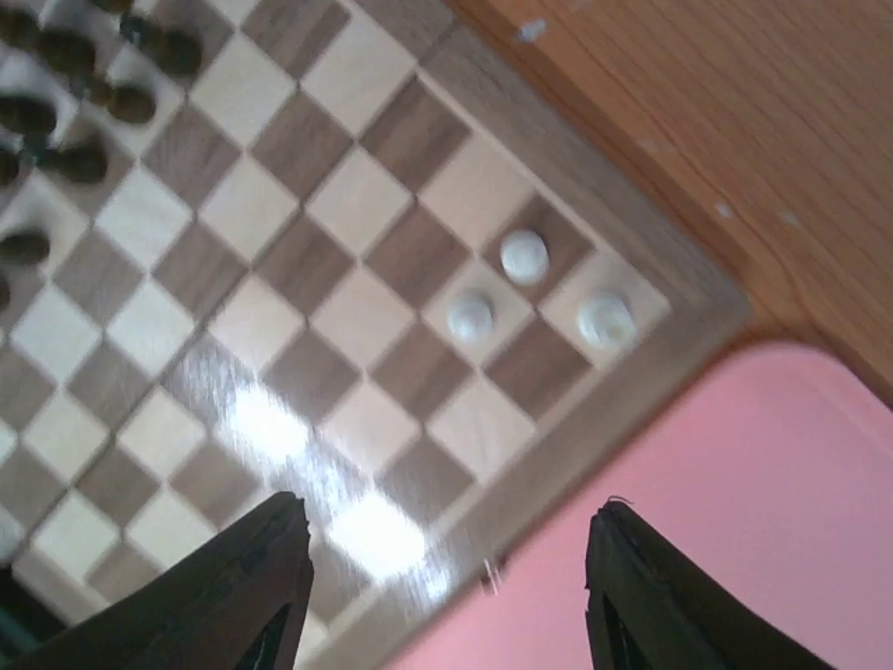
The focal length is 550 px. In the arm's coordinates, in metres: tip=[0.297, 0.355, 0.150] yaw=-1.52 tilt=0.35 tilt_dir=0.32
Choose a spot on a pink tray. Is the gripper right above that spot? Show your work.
Pink tray: pixel (782, 531)
Going straight down, the gripper lands at: (483, 392)
Gap right in the picture ≈ 0.121 m
Gap up in the picture ≈ -0.058 m
Picture right, in the arm's axes = (cos(yaw), sin(yaw)) = (cos(-1.52), sin(-1.52)) = (0.051, -0.999)
Picture up, in the arm's axes = (-sin(yaw), cos(yaw)) = (0.999, 0.051)
Move = gap right × picture right + gap up × picture up = 0.121 × (0.051, -0.999) + (-0.058) × (0.999, 0.051) = (-0.052, -0.124) m
Goal = tip + move = (0.297, 0.355) + (-0.052, -0.124) = (0.245, 0.231) m
Length of the move = √((-0.052)² + (-0.124)²) = 0.134 m
Lined up (within 0.02 m)? 0.134 ≥ 0.02, so no
